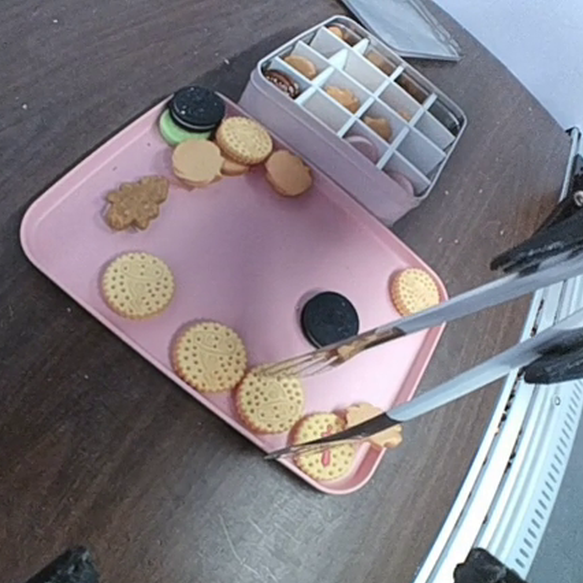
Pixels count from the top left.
**Question:** If the round golden cookie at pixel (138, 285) were knocked straight sideways toward the closer of the photo's left and right edges, which edge would it head for, left or right?
**Answer:** left

**Question:** If something struck the round golden cookie on its left as seen in the photo, would the round golden cookie move toward the middle or the edge of the frame?
**Answer:** the middle

